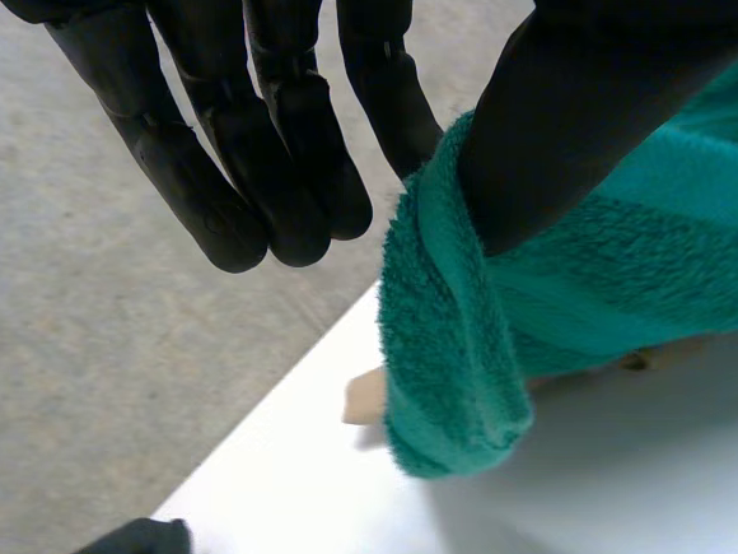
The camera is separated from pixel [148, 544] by 34.4 centimeters.
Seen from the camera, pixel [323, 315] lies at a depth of 68.5 centimeters.
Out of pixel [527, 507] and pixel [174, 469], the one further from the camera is pixel [174, 469].
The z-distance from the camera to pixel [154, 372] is 58.4 centimeters.
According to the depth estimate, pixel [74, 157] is 55.2 centimeters from the camera.
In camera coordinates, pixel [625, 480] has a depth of 22.1 centimeters.
